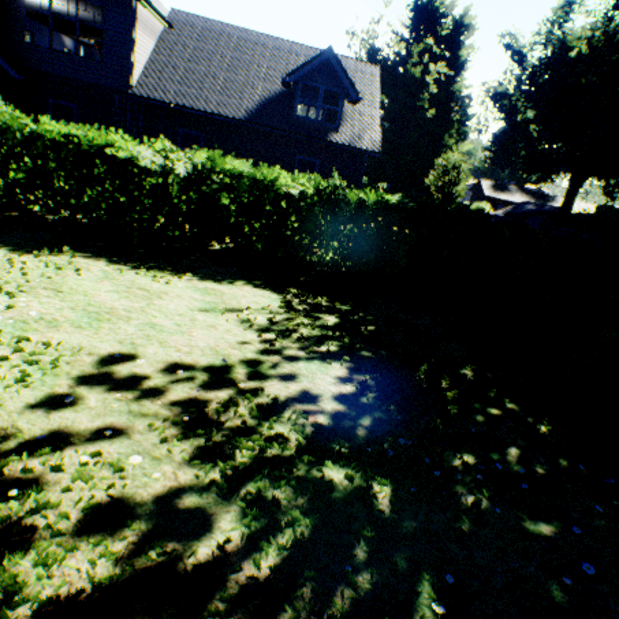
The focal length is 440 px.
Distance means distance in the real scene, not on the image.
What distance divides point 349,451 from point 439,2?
58.9m

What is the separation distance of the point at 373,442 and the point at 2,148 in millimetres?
9964

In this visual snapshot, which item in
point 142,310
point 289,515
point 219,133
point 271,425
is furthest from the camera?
point 219,133

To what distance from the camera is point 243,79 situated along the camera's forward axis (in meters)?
20.0

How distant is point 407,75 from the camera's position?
1699 inches

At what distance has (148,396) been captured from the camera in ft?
16.7

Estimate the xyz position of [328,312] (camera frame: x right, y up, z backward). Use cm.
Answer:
(42, -5, -880)

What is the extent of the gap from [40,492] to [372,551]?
266 centimetres

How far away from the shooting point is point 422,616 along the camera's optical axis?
119 inches

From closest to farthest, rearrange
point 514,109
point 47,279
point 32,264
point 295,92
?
point 47,279 → point 32,264 → point 295,92 → point 514,109

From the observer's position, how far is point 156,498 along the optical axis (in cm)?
374

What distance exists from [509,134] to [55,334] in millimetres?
69606

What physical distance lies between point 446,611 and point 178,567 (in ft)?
6.40

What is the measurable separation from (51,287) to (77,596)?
5.68m

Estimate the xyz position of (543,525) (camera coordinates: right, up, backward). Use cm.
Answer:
(229, -211, -410)

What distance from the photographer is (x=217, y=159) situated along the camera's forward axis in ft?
33.6

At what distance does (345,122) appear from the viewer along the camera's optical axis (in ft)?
65.3

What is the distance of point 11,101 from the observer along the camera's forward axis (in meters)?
17.9

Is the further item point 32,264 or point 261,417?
point 32,264

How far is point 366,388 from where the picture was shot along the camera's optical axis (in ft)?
20.0

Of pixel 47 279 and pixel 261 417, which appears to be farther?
pixel 47 279

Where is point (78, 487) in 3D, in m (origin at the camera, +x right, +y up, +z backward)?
(-1.81, -1.41, -3.66)

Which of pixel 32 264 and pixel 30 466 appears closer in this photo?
pixel 30 466
